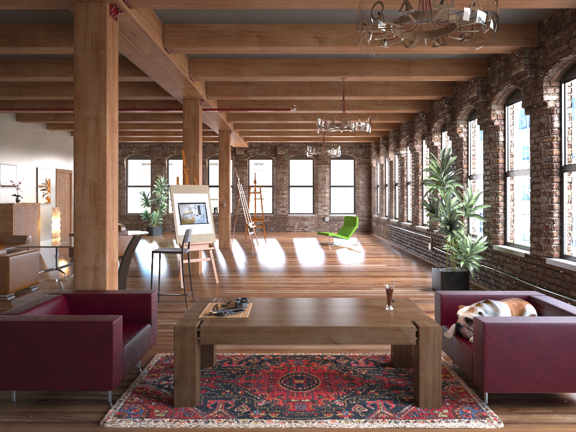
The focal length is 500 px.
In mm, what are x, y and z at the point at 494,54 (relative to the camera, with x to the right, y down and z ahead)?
(2894, -1941, 6975)

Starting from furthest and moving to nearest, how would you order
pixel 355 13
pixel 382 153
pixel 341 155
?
pixel 341 155
pixel 382 153
pixel 355 13

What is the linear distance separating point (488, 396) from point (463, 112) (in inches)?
230

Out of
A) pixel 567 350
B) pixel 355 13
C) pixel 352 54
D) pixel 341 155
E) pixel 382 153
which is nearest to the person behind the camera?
pixel 567 350

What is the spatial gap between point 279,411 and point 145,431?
825 millimetres

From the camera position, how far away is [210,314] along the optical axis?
138 inches

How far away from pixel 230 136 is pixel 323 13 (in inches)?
323

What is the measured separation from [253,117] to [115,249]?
751 centimetres

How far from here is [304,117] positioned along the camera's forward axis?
458 inches

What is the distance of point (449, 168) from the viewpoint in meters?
7.01

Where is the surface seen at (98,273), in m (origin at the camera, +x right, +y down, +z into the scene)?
(-1.64, 0.69, 4.31)

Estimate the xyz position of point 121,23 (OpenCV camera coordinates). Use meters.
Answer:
(-1.63, -1.66, 4.88)

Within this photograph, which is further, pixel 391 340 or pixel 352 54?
pixel 352 54

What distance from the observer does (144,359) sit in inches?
167

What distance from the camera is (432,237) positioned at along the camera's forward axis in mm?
10176

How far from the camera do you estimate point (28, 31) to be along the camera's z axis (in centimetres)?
579

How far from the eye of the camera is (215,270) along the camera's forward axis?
25.9 ft

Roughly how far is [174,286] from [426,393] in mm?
5164

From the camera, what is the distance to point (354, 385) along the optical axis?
143 inches

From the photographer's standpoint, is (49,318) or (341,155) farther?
(341,155)

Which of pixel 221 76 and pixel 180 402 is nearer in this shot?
pixel 180 402

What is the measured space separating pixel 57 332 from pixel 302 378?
1761mm

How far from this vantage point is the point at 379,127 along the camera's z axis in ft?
43.0
